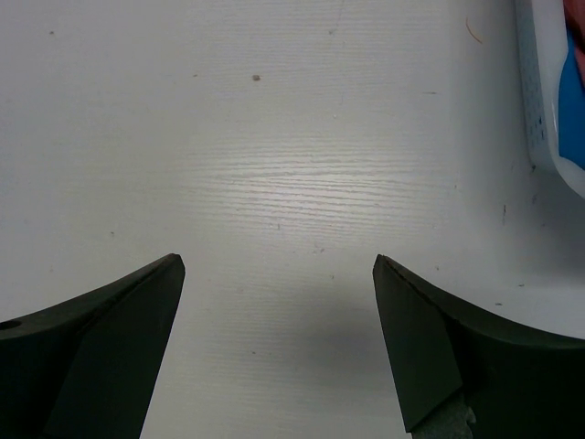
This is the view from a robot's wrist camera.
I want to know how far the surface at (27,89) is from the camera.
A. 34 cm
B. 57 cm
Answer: A
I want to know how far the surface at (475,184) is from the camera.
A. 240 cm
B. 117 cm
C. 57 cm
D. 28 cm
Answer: D
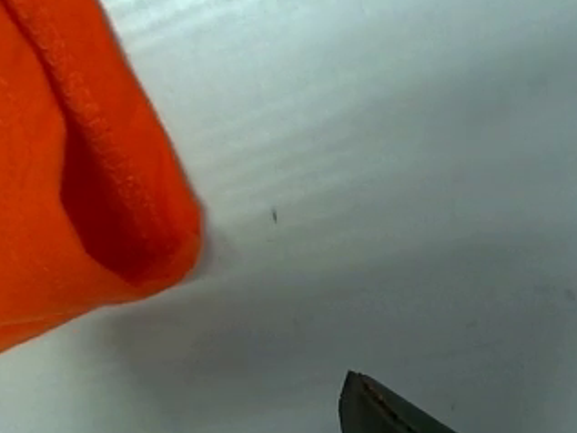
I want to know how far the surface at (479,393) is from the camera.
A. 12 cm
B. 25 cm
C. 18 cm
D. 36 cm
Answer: C
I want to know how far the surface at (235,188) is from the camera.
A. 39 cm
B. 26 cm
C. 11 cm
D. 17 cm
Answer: D
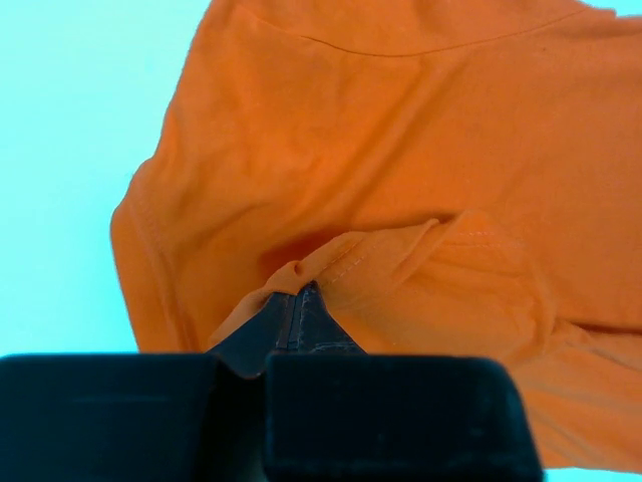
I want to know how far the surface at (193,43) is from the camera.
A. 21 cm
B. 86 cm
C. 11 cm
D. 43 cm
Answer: A
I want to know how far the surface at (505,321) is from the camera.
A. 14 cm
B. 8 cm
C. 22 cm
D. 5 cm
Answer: C
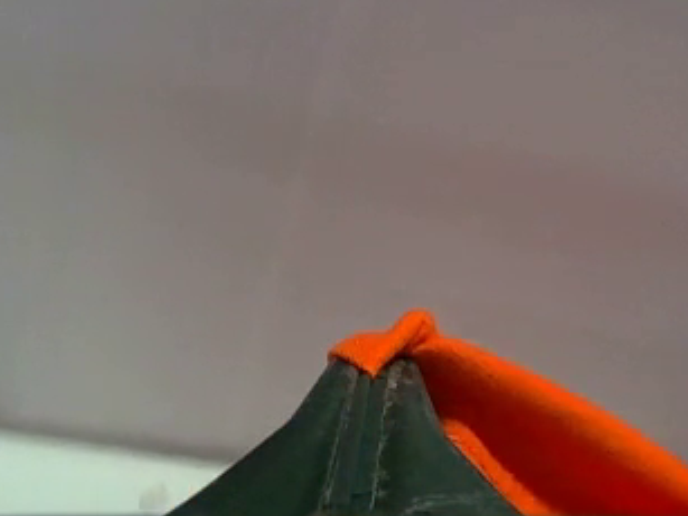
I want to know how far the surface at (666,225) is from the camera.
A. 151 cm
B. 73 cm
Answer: B
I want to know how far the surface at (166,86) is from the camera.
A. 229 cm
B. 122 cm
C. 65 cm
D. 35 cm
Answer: C
